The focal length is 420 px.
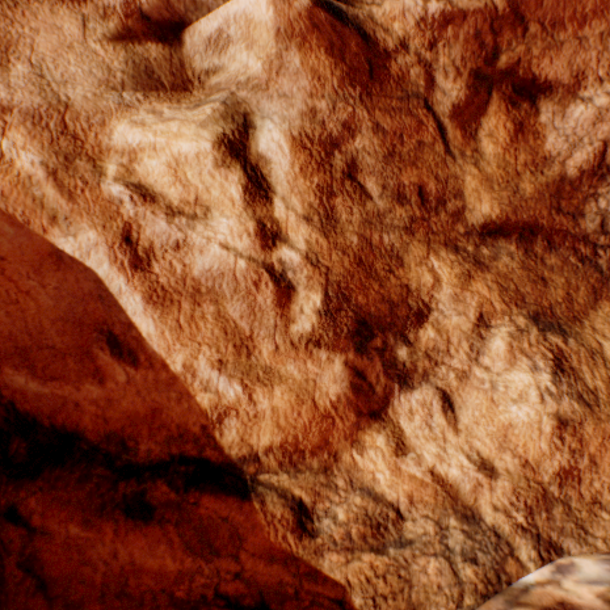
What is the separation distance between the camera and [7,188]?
4127 millimetres

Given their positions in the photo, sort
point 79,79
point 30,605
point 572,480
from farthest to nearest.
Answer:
point 572,480 > point 79,79 > point 30,605

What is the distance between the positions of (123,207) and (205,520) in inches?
125

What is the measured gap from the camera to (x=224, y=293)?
4.36m

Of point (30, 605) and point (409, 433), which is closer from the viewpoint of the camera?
point (30, 605)

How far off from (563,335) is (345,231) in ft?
10.3

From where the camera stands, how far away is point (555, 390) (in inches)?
193

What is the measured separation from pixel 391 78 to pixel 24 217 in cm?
419

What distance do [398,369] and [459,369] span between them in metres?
0.76

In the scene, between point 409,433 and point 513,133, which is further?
point 513,133

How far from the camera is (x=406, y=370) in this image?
489cm

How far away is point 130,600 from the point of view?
12.1 feet

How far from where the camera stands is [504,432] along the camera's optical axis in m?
4.85

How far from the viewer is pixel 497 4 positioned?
4.91 m

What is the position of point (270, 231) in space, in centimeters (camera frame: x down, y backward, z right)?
(-77, -445, -35)

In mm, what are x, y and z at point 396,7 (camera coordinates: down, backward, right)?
(-3438, -4881, 1068)

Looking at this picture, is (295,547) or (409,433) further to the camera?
(409,433)

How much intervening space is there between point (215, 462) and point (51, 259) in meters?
2.60

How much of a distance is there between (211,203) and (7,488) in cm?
322

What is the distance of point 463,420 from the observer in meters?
4.89

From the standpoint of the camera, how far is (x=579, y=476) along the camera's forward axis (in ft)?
16.1

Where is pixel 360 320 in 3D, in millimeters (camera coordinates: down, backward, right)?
(177, -4618, 614)

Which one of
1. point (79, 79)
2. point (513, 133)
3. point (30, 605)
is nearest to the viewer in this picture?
point (30, 605)
